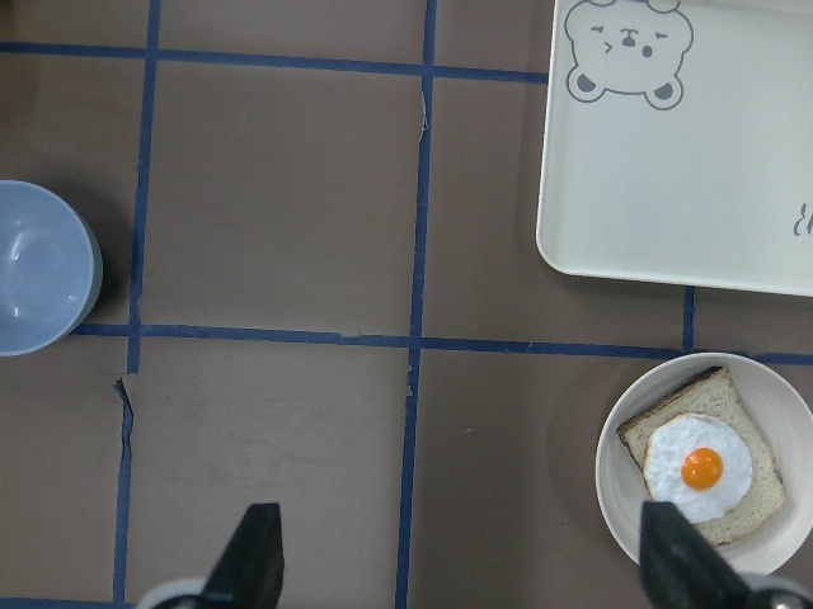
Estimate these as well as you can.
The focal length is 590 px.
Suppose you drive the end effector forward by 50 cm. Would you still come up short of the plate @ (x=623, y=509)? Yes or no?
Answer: No
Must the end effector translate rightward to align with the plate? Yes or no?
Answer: Yes
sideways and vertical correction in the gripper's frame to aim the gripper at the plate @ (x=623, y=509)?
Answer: Right 16.7 cm, down 15.3 cm
